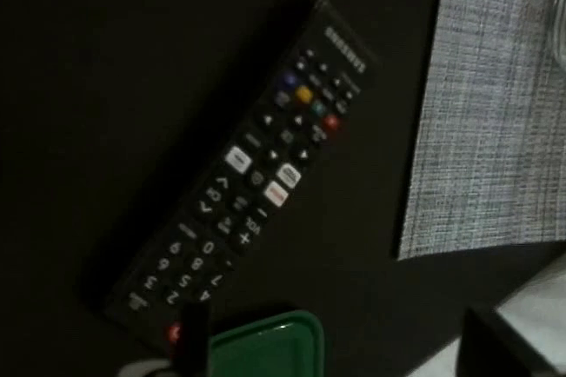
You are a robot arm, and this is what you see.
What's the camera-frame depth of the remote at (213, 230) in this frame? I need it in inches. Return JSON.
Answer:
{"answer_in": 11.1}
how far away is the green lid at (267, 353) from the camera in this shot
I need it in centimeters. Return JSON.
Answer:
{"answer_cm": 32.9}
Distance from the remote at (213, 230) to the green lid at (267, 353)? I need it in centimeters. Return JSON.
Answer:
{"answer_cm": 8.1}
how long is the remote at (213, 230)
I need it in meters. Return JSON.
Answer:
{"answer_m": 0.169}
